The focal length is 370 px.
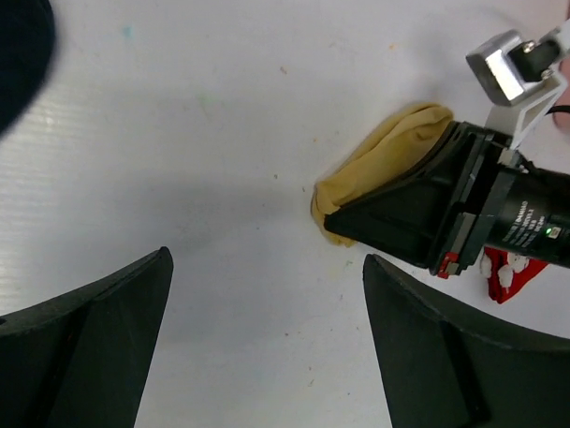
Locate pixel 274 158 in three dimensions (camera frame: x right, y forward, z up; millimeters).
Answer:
(-8, 269, 40)

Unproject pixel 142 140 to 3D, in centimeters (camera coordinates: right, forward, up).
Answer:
(-8.7, 22.4, 4.5)

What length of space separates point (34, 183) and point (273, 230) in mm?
154

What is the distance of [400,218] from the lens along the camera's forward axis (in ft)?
0.860

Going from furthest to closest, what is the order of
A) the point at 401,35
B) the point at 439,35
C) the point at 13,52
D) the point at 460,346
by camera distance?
the point at 439,35, the point at 401,35, the point at 13,52, the point at 460,346

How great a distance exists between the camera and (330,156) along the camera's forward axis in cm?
29.3

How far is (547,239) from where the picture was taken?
0.765 feet

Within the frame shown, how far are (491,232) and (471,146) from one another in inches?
2.29

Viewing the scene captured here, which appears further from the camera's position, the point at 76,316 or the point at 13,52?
the point at 13,52

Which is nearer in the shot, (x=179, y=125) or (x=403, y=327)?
(x=403, y=327)

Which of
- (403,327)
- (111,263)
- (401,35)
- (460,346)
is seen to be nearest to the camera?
(460,346)

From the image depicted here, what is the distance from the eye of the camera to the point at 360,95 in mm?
299

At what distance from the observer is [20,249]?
0.200 metres

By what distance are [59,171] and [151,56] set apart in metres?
0.087

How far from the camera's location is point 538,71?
0.708ft

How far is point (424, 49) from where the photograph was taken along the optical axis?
0.327 meters

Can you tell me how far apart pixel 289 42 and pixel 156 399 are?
0.877ft

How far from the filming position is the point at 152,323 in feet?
0.415

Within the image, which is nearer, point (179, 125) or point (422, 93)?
point (179, 125)

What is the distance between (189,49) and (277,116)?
7.4 centimetres

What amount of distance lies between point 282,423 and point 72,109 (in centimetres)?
28.1

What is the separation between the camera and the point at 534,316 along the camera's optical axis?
0.488 metres

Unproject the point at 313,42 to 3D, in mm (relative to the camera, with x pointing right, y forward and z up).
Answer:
(21, 272, 127)
